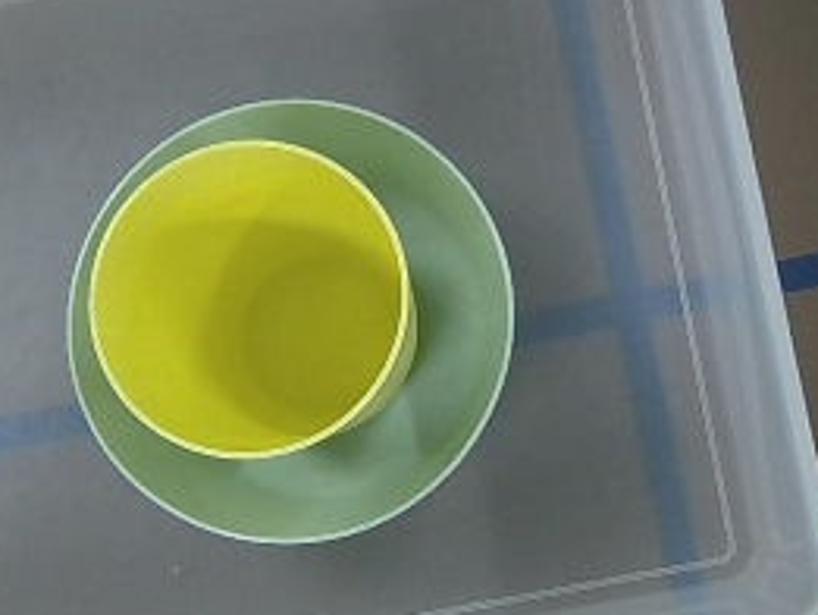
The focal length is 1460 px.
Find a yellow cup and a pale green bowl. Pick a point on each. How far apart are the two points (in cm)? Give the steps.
Yellow cup: at (252, 302), depth ≈ 42.3 cm
Pale green bowl: at (355, 478), depth ≈ 41.5 cm
Gap in the image plane ≈ 5.9 cm
Depth gap = 42.3 - 41.5 = 0.8 cm
Straight-line distance = √(gap in the image plane² + depth gap²) = √(5.9² + 0.8²) = 6.0 cm
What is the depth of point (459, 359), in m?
0.414
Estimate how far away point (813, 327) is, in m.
0.429
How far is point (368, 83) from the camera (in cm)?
44.0
